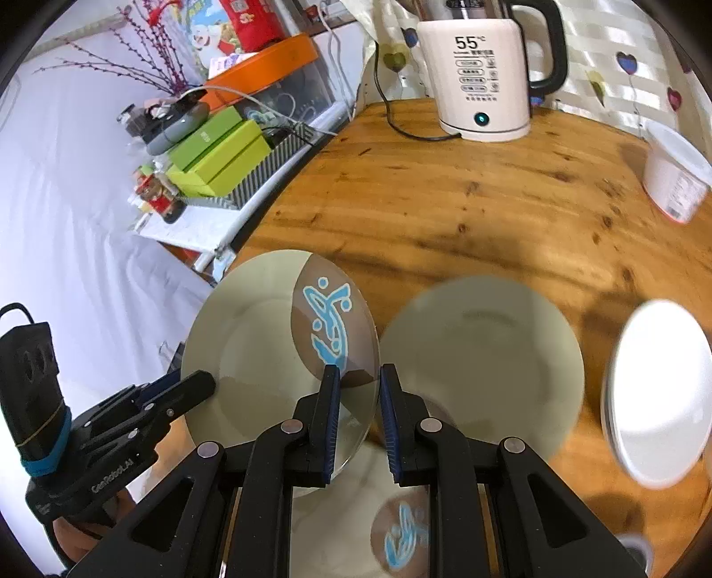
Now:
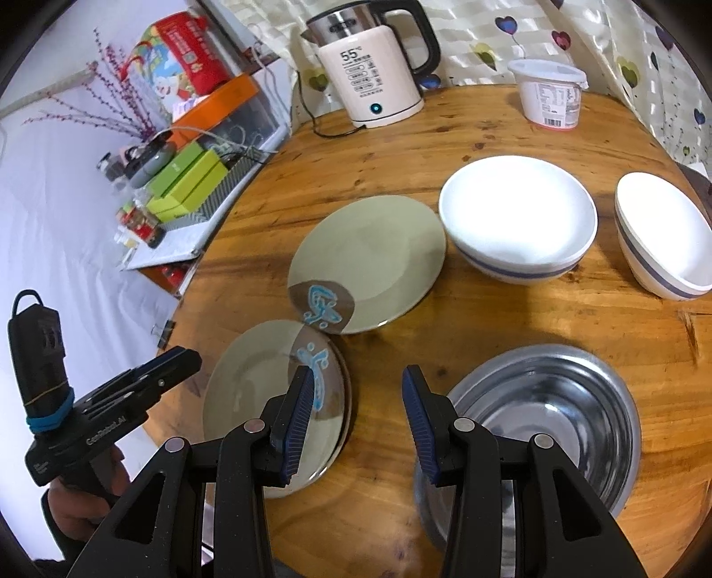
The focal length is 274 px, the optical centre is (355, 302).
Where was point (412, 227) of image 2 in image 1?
[546, 351]
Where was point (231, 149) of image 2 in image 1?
[276, 121]
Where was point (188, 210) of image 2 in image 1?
[216, 193]
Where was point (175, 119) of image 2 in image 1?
[211, 75]
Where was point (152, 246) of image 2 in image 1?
[169, 220]
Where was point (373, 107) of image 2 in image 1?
[478, 116]
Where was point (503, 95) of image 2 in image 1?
[615, 144]
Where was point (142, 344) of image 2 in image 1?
[149, 316]
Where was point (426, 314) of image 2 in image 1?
hidden
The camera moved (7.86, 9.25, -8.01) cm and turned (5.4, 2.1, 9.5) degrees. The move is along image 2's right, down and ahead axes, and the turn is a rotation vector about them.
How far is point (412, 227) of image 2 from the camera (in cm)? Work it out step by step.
Same point in image 1: (546, 351)
Lens distortion: too large to triangulate
Depth by eye ≈ 23.4 cm
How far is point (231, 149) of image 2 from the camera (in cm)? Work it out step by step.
Same point in image 1: (276, 121)
Lens distortion: too large to triangulate
Depth by eye ≈ 56.2 cm
